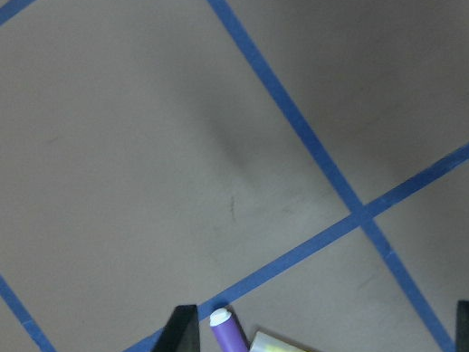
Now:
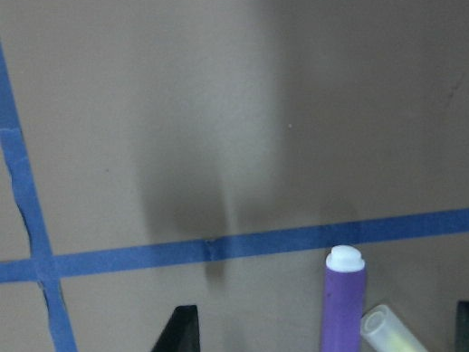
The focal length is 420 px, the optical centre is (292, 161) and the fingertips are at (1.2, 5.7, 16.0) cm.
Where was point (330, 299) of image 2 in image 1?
[219, 342]
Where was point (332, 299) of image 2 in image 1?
[220, 341]
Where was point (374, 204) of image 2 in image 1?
[224, 279]
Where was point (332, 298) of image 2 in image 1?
[220, 340]
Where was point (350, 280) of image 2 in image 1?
[226, 327]
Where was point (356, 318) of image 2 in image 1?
[241, 346]
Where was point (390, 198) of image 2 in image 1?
[230, 272]
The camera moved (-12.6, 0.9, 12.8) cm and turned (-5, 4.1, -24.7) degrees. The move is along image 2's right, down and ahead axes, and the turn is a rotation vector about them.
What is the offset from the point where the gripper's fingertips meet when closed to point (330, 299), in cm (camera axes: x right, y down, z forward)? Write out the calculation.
Match in image 1: (219, 342)
Lens distortion: small
Corrected for the turn = (219, 342) rotated by (5, -4.1, 24.7) degrees = (130, 252)
Disparity in x = 130 - 330 = -200 px
Pixels from centre = 130 - 292 = -162 px
Depth = (focal length × move right - pixels from centre × move ahead) / disparity = (420 × (-12.6) - (-162) × 12.8) / (-200) = (-5292 - (-2073.6)) / (-200) = -3218.4 / (-200) = 16.1 cm
Right of the camera = (x - centre x) × depth / focal length = (330 - 292) × 16.1 / 420 = 1.5 cm
Down from the camera = (y - centre y) × depth / focal length = (299 - 161) × 16.1 / 420 = 5.3 cm
From the fingertips = (right, down, depth) - fingertips = (1.5, 5.3, 16.1) - (1.2, 5.7, 16.0) = (0.3, -0.4, 0.1) cm
Between the fingers? yes
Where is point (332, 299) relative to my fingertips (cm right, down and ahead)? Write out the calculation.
Match in image 1: (220, 341)
Lens distortion: small
Corrected for the turn = (220, 341) rotated by (5, -4.1, 24.7) degrees = (131, 251)
Disparity in x = 131 - 332 = -201 px
Pixels from centre = 131 - 292 = -161 px
Depth = (focal length × move right - pixels from centre × move ahead) / disparity = (420 × (-12.6) - (-161) × 12.8) / (-201) = (-5292 - (-2060.8)) / (-201) = -3231.2 / (-201) = 16.1 cm
Right of the camera = (x - centre x) × depth / focal length = (332 - 292) × 16.1 / 420 = 1.5 cm
Down from the camera = (y - centre y) × depth / focal length = (299 - 161) × 16.1 / 420 = 5.3 cm
From the fingertips = (right, down, depth) - fingertips = (1.5, 5.3, 16.1) - (1.2, 5.7, 16.0) = (0.3, -0.4, 0.1) cm
Between the fingers? yes
